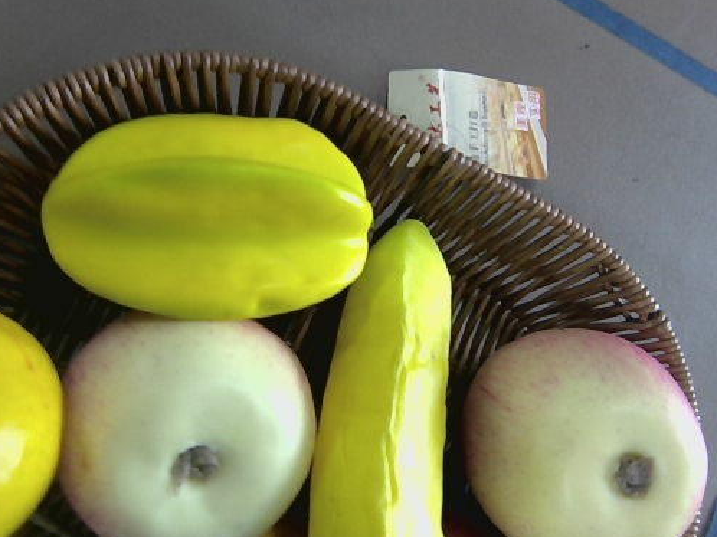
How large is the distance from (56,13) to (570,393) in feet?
0.75

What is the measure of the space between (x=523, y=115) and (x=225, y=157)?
14.6 cm

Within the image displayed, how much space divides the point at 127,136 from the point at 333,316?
0.10 m

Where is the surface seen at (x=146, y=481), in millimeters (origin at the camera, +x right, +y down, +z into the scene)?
(-58, 59, 183)

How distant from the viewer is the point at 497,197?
244 millimetres

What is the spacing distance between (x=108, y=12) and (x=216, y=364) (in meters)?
0.15

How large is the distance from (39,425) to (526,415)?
14.8 centimetres

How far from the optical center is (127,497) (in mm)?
183

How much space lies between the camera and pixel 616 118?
0.30 metres

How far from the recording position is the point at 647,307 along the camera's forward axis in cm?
26.0

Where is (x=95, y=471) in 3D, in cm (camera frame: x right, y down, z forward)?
(-7.2, 5.6, 18.2)

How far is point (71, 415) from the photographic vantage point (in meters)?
0.19

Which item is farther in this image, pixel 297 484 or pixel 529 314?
pixel 529 314

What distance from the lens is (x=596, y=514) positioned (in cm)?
21.5

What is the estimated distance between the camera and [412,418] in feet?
0.67

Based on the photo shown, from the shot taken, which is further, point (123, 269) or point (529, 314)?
point (529, 314)

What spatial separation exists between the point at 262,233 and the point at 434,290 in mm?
63

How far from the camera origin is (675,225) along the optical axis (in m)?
0.31

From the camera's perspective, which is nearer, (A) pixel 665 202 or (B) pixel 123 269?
(B) pixel 123 269

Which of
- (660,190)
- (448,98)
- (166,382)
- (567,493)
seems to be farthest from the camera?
(660,190)

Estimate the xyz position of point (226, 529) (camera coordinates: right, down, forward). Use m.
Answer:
(-0.037, 0.074, 0.190)

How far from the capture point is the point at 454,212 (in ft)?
0.82

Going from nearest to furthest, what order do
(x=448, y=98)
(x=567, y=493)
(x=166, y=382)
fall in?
(x=166, y=382), (x=567, y=493), (x=448, y=98)
